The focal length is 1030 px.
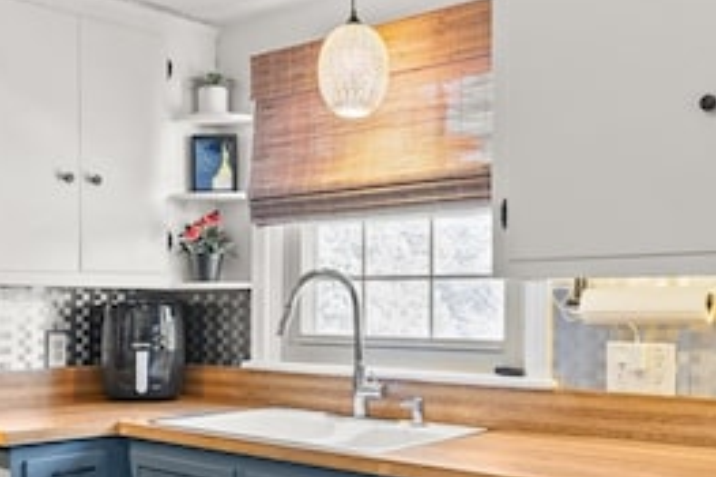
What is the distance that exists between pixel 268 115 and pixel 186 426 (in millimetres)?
1221

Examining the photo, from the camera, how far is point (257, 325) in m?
3.54

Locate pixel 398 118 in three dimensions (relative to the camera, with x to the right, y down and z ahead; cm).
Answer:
(12, -36, 315)

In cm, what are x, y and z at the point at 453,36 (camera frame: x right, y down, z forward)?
(27, -58, 304)

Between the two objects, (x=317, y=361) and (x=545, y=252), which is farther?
(x=317, y=361)

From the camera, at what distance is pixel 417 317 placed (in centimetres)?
325

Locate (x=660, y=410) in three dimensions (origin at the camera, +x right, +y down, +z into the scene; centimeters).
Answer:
(72, 41, 250)

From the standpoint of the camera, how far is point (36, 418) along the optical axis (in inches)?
117

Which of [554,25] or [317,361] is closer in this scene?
[554,25]

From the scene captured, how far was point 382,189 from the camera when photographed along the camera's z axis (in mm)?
3165

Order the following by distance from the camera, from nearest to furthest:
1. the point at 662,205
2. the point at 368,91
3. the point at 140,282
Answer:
1. the point at 662,205
2. the point at 368,91
3. the point at 140,282

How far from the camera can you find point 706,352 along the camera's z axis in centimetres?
249

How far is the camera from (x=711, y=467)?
2176 mm

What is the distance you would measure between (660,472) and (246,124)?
2.02 meters

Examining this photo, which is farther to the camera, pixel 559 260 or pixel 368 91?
pixel 368 91

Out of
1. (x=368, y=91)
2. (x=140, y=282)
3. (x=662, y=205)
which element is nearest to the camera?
(x=662, y=205)

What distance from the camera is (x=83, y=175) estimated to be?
3.25m

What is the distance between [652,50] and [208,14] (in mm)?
1795

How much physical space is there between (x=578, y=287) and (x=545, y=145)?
1.43 ft

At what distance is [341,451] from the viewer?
2345mm

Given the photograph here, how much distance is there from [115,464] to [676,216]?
166 centimetres

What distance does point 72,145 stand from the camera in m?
3.23

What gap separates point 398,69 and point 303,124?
0.43m
